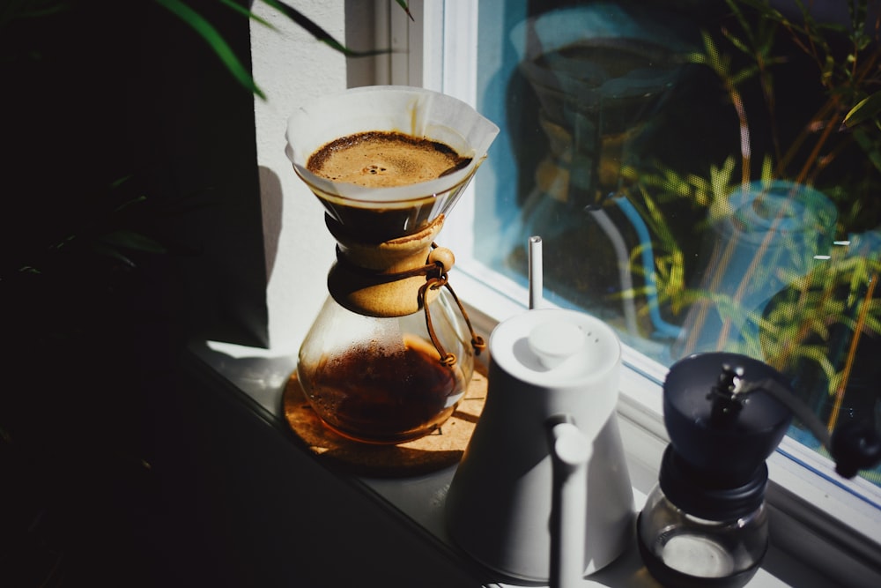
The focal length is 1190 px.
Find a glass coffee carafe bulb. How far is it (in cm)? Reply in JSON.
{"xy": [386, 371], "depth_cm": 88.1}
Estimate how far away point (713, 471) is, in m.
0.717
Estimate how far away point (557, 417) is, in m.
0.711
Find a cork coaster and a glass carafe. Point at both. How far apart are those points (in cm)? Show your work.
Cork coaster: at (388, 455), depth ≈ 88.0 cm
Glass carafe: at (388, 271), depth ≈ 81.4 cm
Offset across the image ≈ 13.4 cm
Depth offset = 88.0 - 81.4 = 6.6 cm
Total distance = sqrt(offset across the image^2 + depth offset^2) = sqrt(13.4^2 + 6.6^2) = 14.9 cm
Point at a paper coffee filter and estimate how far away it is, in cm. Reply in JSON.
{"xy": [389, 119], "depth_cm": 85.7}
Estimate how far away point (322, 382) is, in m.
0.884
